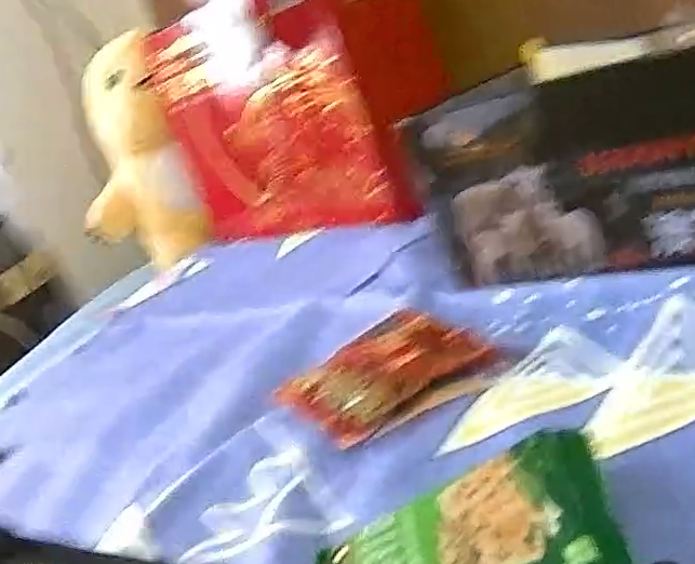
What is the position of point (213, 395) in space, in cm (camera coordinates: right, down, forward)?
(-6.4, 5.2, 37.5)

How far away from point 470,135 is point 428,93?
0.875 ft

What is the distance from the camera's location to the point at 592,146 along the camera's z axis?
284 mm

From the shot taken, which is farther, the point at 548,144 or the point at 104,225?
the point at 104,225

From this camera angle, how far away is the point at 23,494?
1.254ft

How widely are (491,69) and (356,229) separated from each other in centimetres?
17.3

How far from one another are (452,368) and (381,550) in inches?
4.31

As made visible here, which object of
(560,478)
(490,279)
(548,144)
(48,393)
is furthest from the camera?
(48,393)

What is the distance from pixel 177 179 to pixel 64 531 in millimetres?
427

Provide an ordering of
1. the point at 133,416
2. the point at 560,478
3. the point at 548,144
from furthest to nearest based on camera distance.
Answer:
the point at 133,416 > the point at 548,144 > the point at 560,478

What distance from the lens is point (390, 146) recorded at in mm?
545

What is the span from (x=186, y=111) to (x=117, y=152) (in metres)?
0.101

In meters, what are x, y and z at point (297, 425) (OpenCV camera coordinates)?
(-0.019, 0.053, 0.301)

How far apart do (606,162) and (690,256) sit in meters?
0.046

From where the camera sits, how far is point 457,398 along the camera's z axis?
0.881 feet

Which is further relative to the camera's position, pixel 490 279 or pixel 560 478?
pixel 490 279

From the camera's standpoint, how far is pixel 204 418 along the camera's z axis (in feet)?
1.161

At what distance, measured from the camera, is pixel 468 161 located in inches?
12.75

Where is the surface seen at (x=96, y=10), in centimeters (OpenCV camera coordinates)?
(-29.2, -31.0, 85.3)

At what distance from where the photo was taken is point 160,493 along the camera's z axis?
0.981 ft

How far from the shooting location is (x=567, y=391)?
0.242 metres

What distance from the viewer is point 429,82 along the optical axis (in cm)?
57.3

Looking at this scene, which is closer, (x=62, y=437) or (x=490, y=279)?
(x=490, y=279)
